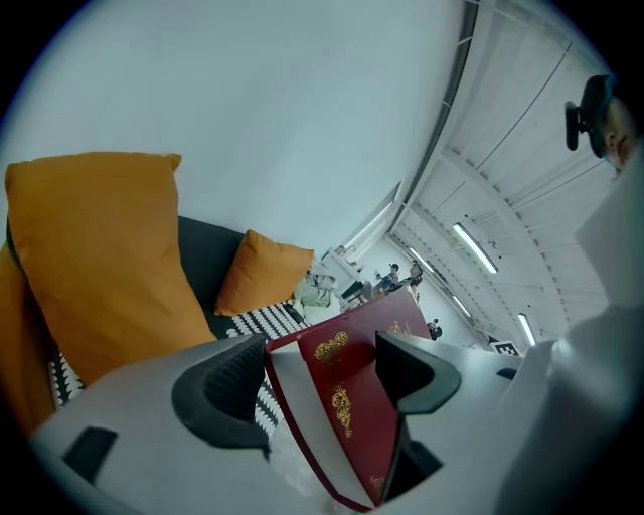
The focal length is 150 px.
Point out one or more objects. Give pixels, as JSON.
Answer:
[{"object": "book", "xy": [346, 402]}]

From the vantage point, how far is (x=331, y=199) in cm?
97.8

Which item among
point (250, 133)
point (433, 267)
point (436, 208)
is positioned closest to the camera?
point (250, 133)

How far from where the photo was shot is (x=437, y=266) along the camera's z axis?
13.455ft

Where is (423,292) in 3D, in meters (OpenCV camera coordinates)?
(3.446, 1.095, 4.564)

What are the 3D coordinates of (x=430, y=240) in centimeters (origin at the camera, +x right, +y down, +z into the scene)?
(302.1, -53.9, 370.4)

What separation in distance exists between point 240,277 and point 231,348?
1.734ft

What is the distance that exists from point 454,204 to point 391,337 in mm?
3241

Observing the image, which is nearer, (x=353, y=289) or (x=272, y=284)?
(x=272, y=284)

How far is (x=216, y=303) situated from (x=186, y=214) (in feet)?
1.139

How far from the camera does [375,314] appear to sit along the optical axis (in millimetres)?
99

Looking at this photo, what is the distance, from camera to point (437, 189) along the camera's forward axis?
2203 millimetres

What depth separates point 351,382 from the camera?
0.238ft

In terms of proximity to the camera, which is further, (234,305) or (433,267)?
(433,267)

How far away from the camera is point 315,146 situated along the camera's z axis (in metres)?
0.550

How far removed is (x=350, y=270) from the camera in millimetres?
1732

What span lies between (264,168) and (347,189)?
698 millimetres

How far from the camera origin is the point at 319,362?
68mm
